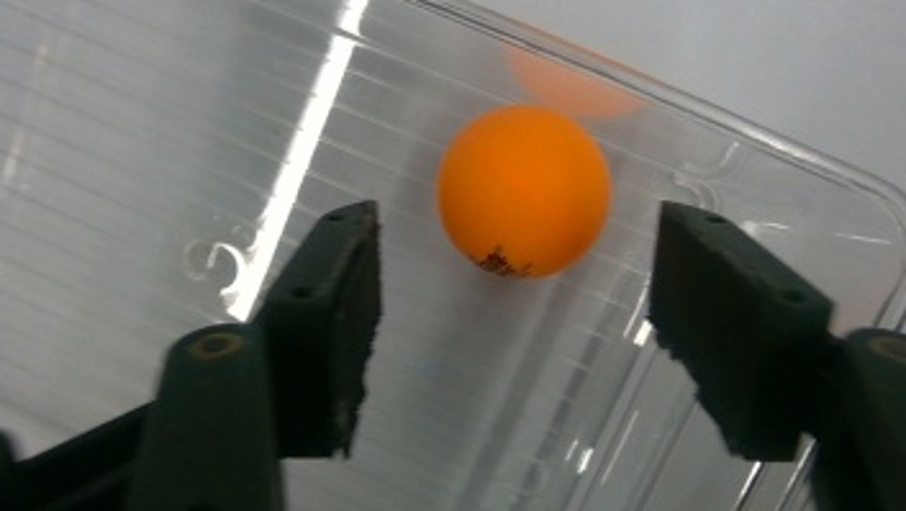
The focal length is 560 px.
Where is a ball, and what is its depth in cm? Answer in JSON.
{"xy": [522, 193], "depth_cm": 11.7}
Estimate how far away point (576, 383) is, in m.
0.166
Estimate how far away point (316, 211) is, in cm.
16.8
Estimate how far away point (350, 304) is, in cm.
8.0
